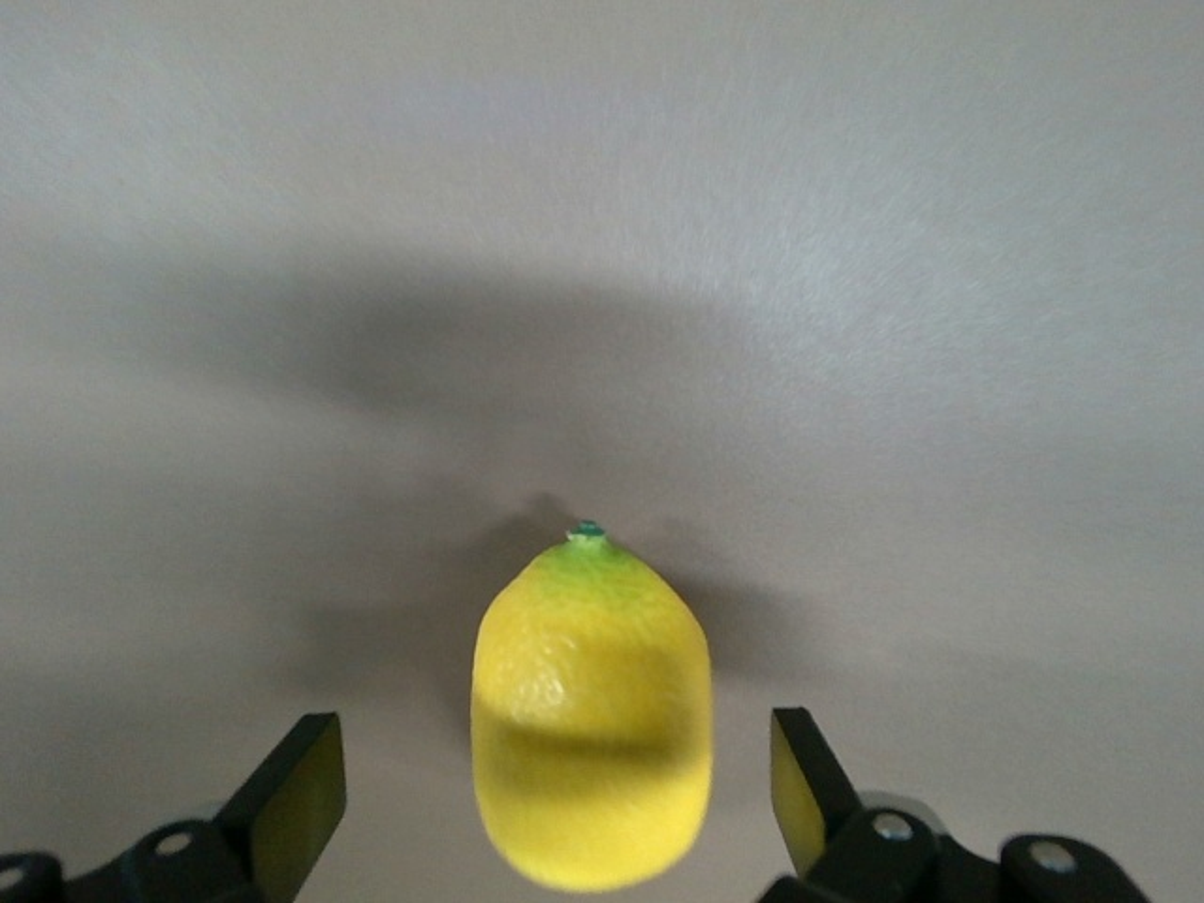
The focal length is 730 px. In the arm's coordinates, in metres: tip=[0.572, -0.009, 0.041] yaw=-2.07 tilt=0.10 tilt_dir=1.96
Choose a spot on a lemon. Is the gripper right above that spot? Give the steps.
Lemon: at (593, 712)
Going straight down, the gripper lands at: (558, 719)
Error right in the image ≈ 0.009 m
Error up in the image ≈ 0.013 m
Image right, in the arm's axes = (cos(yaw), sin(yaw)) = (cos(-2.07), sin(-2.07)) = (-0.479, -0.878)
Image up, in the arm's axes = (-sin(yaw), cos(yaw)) = (0.878, -0.479)
Move = error right × image right + error up × image up = 0.009 × (-0.479, -0.878) + 0.013 × (0.878, -0.479) = (0.007, -0.014) m
New position = tip + move = (0.572, -0.009) + (0.007, -0.014) = (0.579, -0.023) m
Length of the move = √(0.007² + (-0.014)²) = 0.016 m
Lined up (within 0.02 m)? 0.016 < 0.02, so yes
